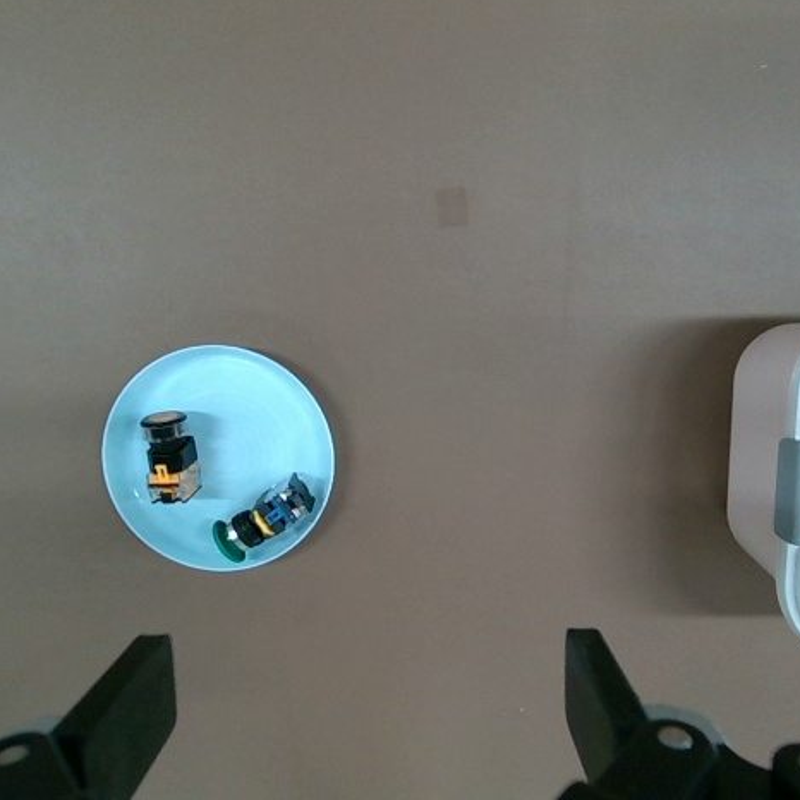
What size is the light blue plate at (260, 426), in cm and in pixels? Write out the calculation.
Physical size ≈ 18.5 cm
Edge pixels: (135, 375), (299, 539)
Apparent size = sqrt((299 - 135)^2 + (539 - 375)^2) = 232 px
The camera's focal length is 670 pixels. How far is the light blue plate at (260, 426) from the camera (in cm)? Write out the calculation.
Depth = focal length * physical size / apparent size = 670 * 18.5 / 232 = 53.4 cm
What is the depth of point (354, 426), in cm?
54.7
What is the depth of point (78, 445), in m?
0.548
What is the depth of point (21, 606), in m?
0.566
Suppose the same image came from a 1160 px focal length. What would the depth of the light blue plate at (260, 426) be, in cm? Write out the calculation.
Depth = focal length * physical size / apparent size = 1160 * 18.5 / 232 = 92.5 cm
